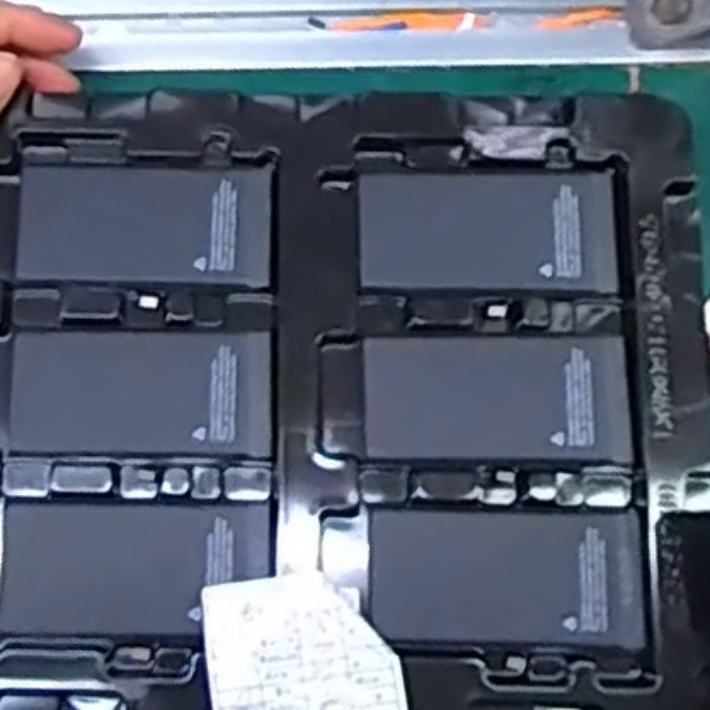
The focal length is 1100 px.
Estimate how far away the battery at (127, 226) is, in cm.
38.3
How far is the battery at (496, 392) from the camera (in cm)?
36.9
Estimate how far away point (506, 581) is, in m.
0.354
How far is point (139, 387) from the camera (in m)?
0.370
